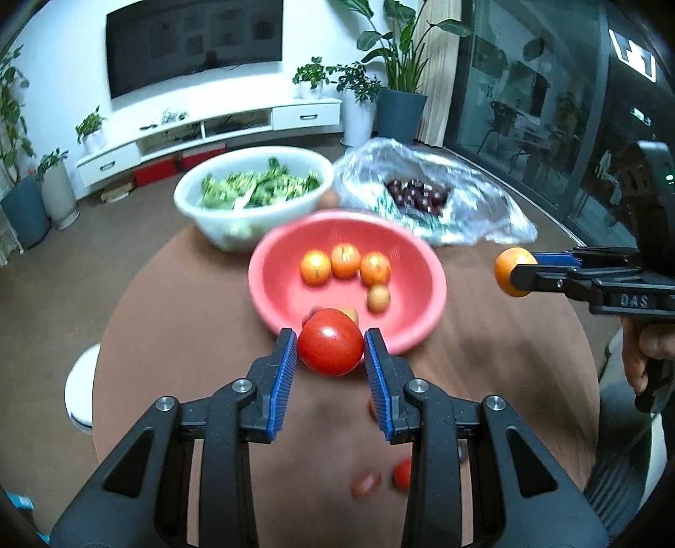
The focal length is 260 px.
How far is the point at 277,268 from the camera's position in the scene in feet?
1.013

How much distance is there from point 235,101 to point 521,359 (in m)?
2.419

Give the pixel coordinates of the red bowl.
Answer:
[270,291]

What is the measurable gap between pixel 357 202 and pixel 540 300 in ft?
1.165

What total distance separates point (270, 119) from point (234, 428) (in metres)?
2.207

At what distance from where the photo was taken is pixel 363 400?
9.26 inches

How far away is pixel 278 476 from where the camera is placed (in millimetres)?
176

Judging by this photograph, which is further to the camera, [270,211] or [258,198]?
[258,198]

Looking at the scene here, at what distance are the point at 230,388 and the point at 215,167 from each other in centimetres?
46.8

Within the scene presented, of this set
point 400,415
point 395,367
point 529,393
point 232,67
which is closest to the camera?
point 400,415

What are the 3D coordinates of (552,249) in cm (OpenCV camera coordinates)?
(155.8, -14.8, 133.1)

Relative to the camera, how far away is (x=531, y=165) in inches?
74.13

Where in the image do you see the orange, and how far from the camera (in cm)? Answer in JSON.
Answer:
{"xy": [503, 270], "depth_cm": 17.9}

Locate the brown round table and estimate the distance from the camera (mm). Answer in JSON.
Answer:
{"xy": [177, 329], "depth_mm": 282}

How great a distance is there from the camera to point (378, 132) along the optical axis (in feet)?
7.342

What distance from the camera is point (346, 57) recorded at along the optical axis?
6.022 feet

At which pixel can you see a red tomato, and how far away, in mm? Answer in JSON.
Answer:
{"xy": [330, 342], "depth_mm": 122}

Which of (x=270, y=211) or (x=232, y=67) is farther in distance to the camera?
(x=232, y=67)

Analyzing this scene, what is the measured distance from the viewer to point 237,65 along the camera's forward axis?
1.549 metres

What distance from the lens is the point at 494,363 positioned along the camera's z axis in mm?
260

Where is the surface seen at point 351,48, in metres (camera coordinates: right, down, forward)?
(0.206, -2.097, 1.784)
